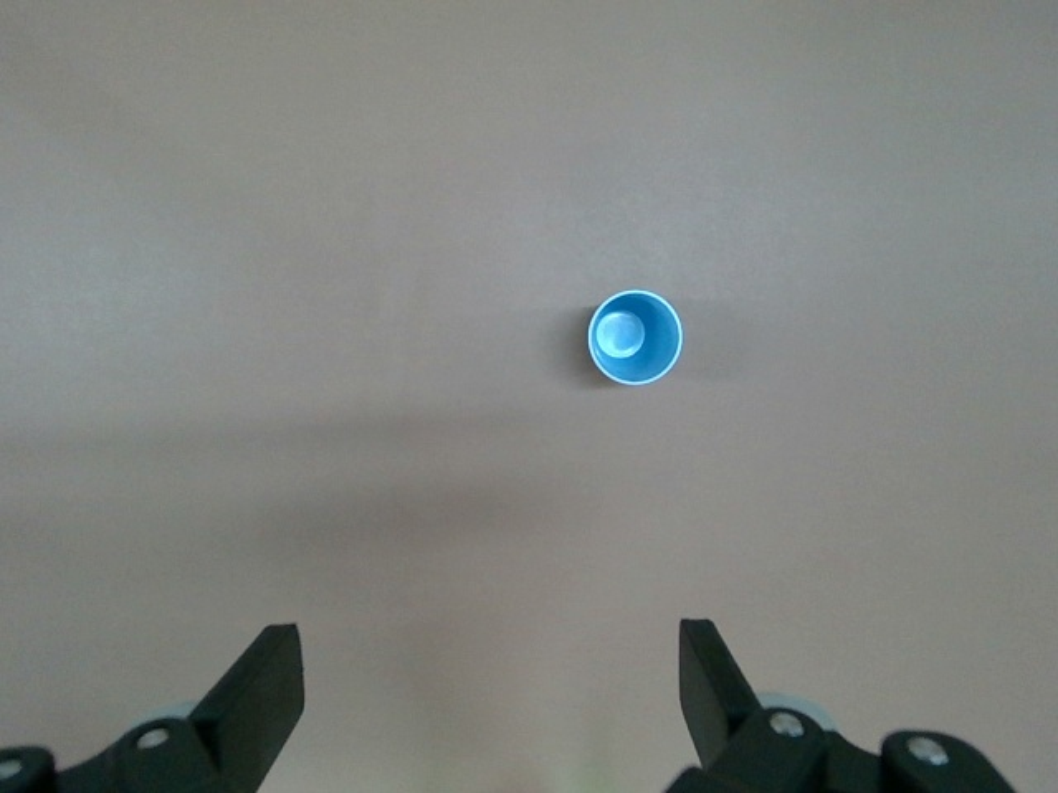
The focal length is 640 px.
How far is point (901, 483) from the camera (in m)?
0.655
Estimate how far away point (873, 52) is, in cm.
59.8
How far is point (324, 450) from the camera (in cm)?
66.2
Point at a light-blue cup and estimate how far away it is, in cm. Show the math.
Position in the image: (633, 331)
Edges: (635, 289), (635, 384)
Span in the image = 384 - 289 = 95 px
Actual span ≈ 8.4 cm
Distance = focal length × actual span / span in the image = 640 × 8.4 / 95 = 56.6 cm
